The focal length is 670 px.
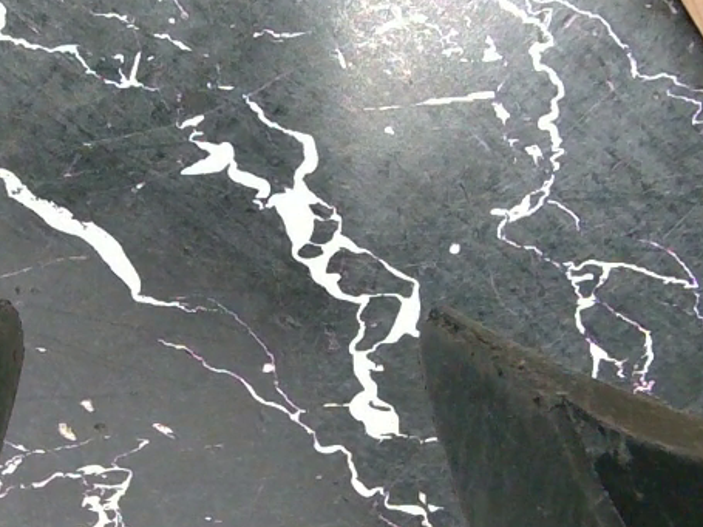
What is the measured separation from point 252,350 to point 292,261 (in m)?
0.029

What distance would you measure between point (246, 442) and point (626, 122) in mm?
137

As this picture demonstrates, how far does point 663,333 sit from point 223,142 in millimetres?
144

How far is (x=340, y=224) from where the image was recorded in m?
0.176

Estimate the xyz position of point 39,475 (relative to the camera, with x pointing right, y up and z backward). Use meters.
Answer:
(-0.094, -0.065, -0.191)

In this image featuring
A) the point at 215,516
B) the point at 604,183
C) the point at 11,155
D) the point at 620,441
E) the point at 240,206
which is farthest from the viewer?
the point at 215,516

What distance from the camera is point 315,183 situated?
169mm

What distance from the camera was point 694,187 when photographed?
7.72 inches

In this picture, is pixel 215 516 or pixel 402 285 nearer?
pixel 402 285

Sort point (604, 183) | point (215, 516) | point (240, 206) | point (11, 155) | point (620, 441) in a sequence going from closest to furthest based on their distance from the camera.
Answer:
point (620, 441)
point (11, 155)
point (240, 206)
point (604, 183)
point (215, 516)

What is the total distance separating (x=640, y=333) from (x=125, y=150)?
6.24 inches

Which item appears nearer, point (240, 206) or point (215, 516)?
point (240, 206)

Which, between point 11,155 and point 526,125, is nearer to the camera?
point 11,155

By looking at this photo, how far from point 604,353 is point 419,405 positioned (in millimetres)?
57

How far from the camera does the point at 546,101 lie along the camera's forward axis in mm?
174

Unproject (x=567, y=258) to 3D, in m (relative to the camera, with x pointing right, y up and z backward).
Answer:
(0.058, 0.002, -0.197)

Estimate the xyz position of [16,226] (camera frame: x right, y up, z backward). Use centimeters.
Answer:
(-8.4, 0.9, -15.5)

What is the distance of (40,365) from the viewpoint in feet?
0.574

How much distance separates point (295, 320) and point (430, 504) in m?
0.088

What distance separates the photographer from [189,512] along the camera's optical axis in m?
0.211

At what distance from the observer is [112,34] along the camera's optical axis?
0.141 meters

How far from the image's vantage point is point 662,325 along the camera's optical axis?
0.709 feet

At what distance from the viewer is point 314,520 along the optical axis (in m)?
0.224
